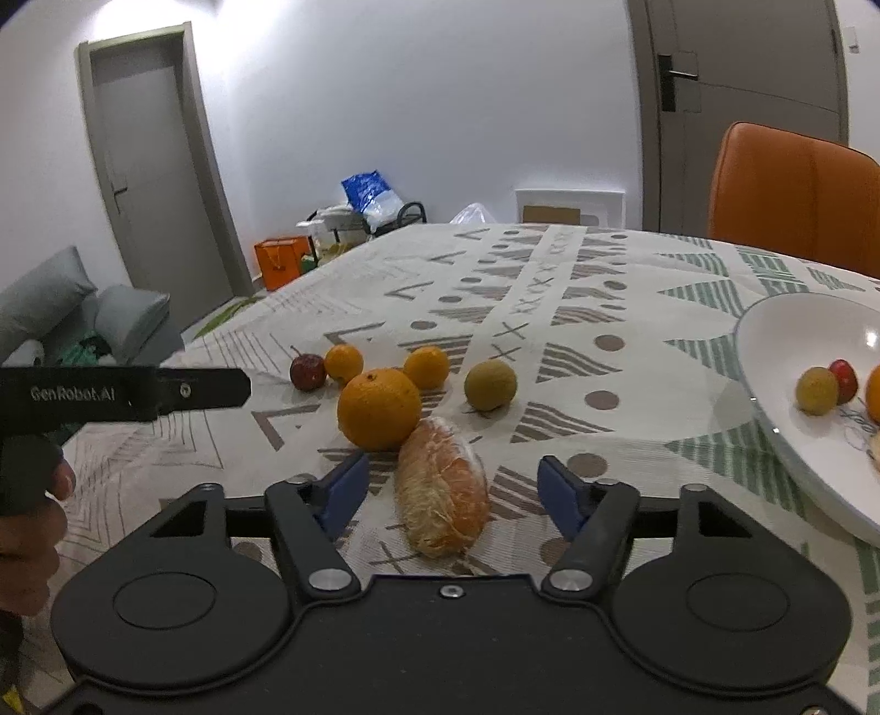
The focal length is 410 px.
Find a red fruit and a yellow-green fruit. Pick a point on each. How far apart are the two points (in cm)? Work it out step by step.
Red fruit: at (307, 370), depth: about 24.6 cm
Yellow-green fruit: at (490, 383), depth: about 20.7 cm
Offset in the image plane: about 11.0 cm
Depth offset = 24.6 - 20.7 = 3.9 cm
Distance = sqrt(offset in the image plane^2 + depth offset^2) = sqrt(11.0^2 + 3.9^2) = 11.7 cm
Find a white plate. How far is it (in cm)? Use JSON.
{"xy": [786, 334], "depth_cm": 18.7}
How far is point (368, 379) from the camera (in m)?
0.193
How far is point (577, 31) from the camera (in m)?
1.119
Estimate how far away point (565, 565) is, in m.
0.060
